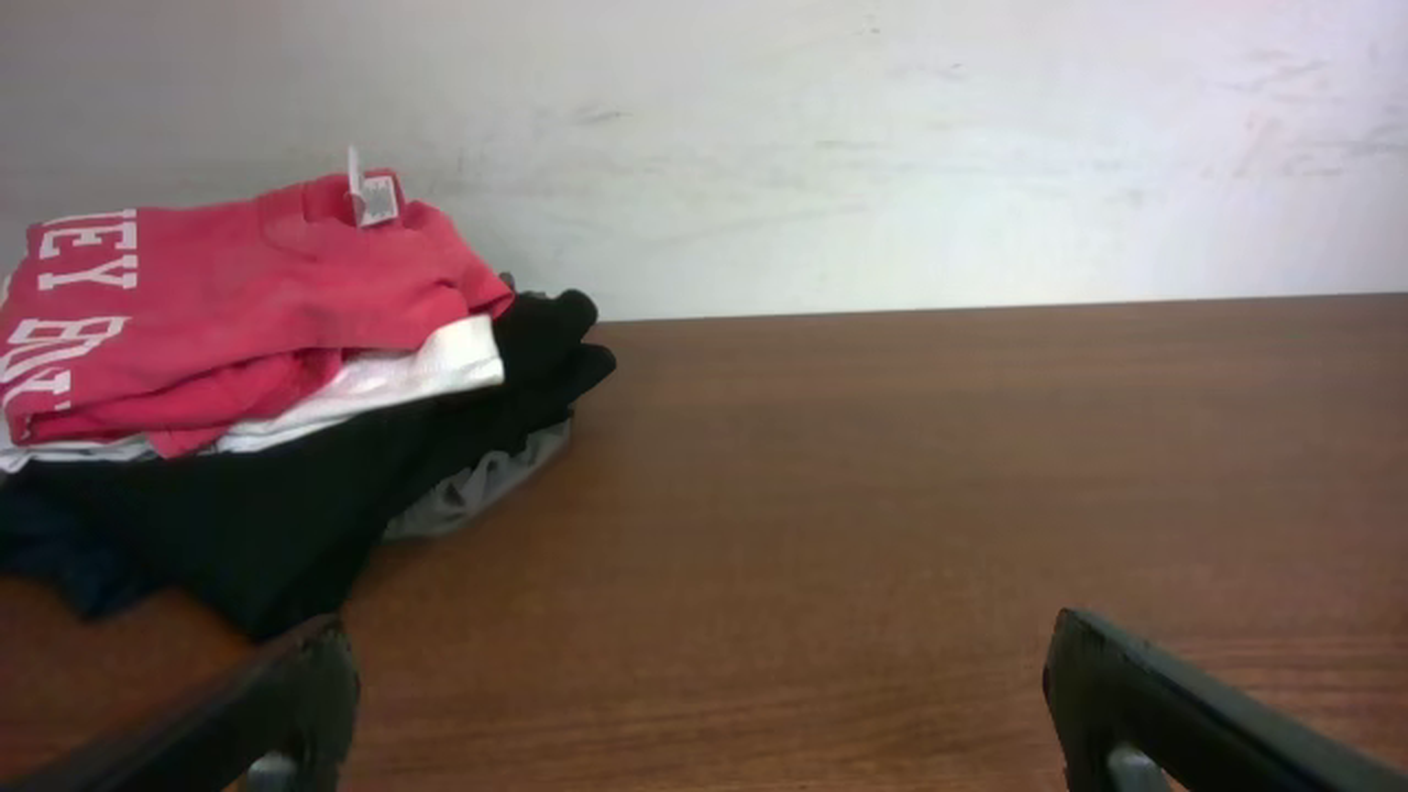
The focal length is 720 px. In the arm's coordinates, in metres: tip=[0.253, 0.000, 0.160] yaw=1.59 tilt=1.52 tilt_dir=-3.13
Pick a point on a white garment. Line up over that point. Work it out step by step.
White garment: pixel (421, 372)
Spot straight below the gripper: below the image
Gap right in the image: about -0.141 m
Gap up in the image: about 0.249 m
Image right, in the arm's axes = (cos(yaw), sin(yaw)) = (cos(1.59), sin(1.59)) = (-0.019, 1.000)
Image up, in the arm's axes = (-sin(yaw), cos(yaw)) = (-1.000, -0.019)
Move = gap right * image right + gap up * image up = -0.141 * (-0.019, 1.000) + 0.249 * (-1.000, -0.019) = (-0.246, -0.146) m
Target = tip + move = (0.253, 0.000) + (-0.246, -0.146) = (0.007, -0.146) m
Length of the move = sqrt((-0.246)^2 + (-0.146)^2) = 0.286 m
Lined up before the move (within 0.02 m)? 0.286 >= 0.02, so no
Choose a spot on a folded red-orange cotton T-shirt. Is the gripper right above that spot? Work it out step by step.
Folded red-orange cotton T-shirt: pixel (223, 311)
Spot straight below the gripper: below the image
Gap right in the image: about -0.232 m
Gap up in the image: about 0.252 m
Image right, in the arm's axes = (cos(yaw), sin(yaw)) = (cos(1.59), sin(1.59)) = (-0.019, 1.000)
Image up, in the arm's axes = (-sin(yaw), cos(yaw)) = (-1.000, -0.019)
Move = gap right * image right + gap up * image up = -0.232 * (-0.019, 1.000) + 0.252 * (-1.000, -0.019) = (-0.248, -0.237) m
Target = tip + move = (0.253, 0.000) + (-0.248, -0.237) = (0.005, -0.237) m
Length of the move = sqrt((-0.248)^2 + (-0.237)^2) = 0.343 m
Lined up (within 0.02 m)? 0.343 >= 0.02, so no
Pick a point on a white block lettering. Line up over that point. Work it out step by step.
White block lettering: pixel (56, 331)
Spot straight below the gripper: below the image
Gap right in the image: about -0.299 m
Gap up in the image: about 0.232 m
Image right, in the arm's axes = (cos(yaw), sin(yaw)) = (cos(1.59), sin(1.59)) = (-0.019, 1.000)
Image up, in the arm's axes = (-sin(yaw), cos(yaw)) = (-1.000, -0.019)
Move = gap right * image right + gap up * image up = -0.299 * (-0.019, 1.000) + 0.232 * (-1.000, -0.019) = (-0.226, -0.303) m
Target = tip + move = (0.253, 0.000) + (-0.226, -0.303) = (0.027, -0.303) m
Length of the move = sqrt((-0.226)^2 + (-0.303)^2) = 0.378 m
Lined up before the move (within 0.02 m)? 0.378 >= 0.02, so no
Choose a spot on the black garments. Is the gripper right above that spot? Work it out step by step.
Black garments: pixel (267, 507)
Spot straight below the gripper: below the image
Gap right in the image: about -0.200 m
Gap up in the image: about 0.191 m
Image right, in the arm's axes = (cos(yaw), sin(yaw)) = (cos(1.59), sin(1.59)) = (-0.019, 1.000)
Image up, in the arm's axes = (-sin(yaw), cos(yaw)) = (-1.000, -0.019)
Move = gap right * image right + gap up * image up = -0.200 * (-0.019, 1.000) + 0.191 * (-1.000, -0.019) = (-0.187, -0.204) m
Target = tip + move = (0.253, 0.000) + (-0.187, -0.204) = (0.066, -0.204) m
Length of the move = sqrt((-0.187)^2 + (-0.204)^2) = 0.277 m
Lined up (within 0.02 m)? 0.277 >= 0.02, so no
